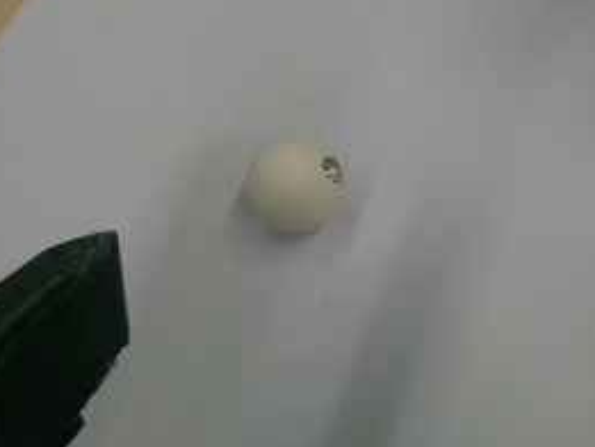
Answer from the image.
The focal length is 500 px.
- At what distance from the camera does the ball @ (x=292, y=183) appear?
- roughly 19.5 centimetres
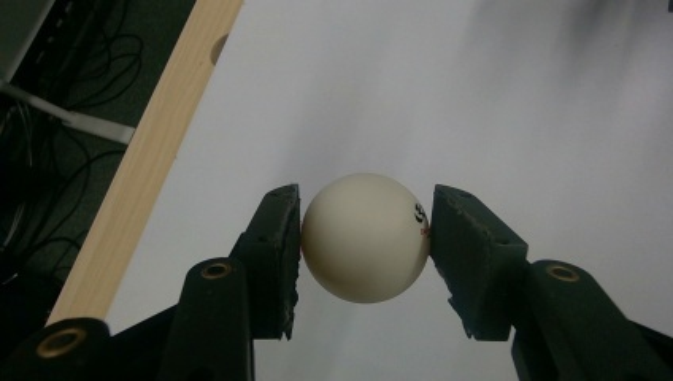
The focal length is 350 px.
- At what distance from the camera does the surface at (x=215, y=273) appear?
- roughly 6.8 centimetres
